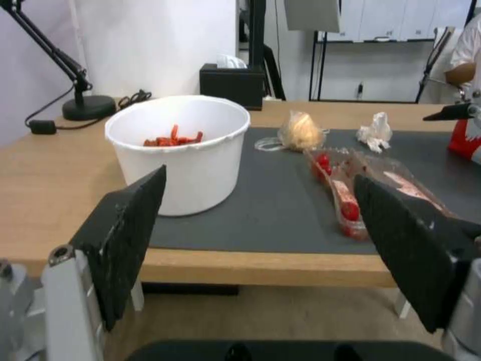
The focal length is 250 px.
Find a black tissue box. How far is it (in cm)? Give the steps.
Position in the image: (241, 85)
Edge pixels: (200, 84), (263, 88)
Span in pixels = sqrt((263 - 200)^2 + (88 - 84)^2) = 63 px
True span ≈ 19.4 cm
Depth = focal length * true span / span in pixels = 250 * 19.4 / 63 = 77.0 cm
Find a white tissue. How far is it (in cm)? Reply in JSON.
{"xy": [376, 136], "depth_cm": 55.9}
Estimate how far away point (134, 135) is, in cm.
43.9
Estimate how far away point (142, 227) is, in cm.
10.0
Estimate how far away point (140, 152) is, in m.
0.314
